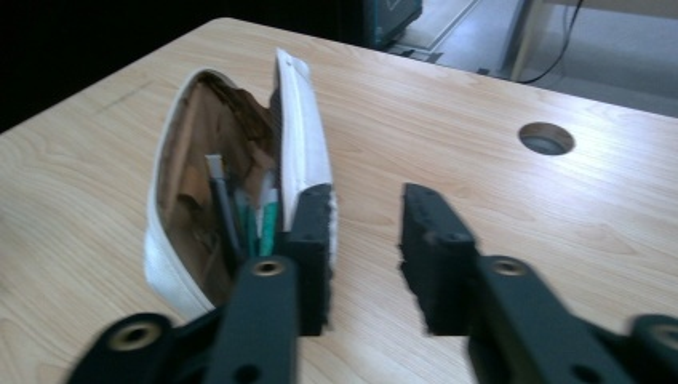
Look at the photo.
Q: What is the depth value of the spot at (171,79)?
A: 47.1 cm
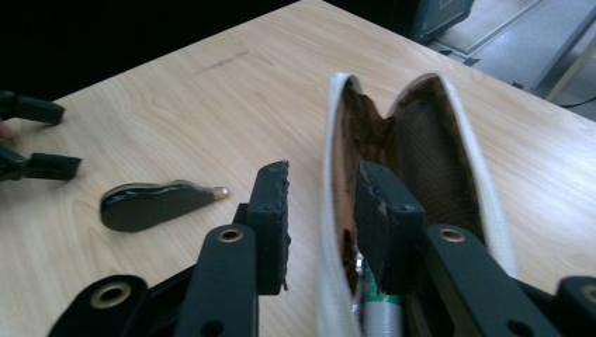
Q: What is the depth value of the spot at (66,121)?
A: 35.5 cm
